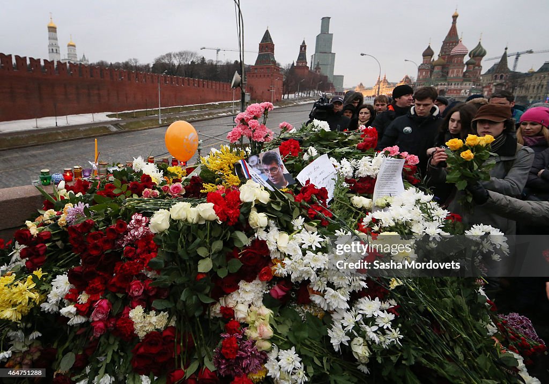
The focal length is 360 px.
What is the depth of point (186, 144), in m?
3.731
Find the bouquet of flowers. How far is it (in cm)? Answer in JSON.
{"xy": [469, 161], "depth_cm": 188.6}
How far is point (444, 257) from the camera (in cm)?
168.9
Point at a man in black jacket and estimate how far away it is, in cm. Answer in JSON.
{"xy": [415, 127], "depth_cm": 331.8}
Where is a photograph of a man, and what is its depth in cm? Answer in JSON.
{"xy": [275, 169], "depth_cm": 213.4}
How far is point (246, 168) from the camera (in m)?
2.071
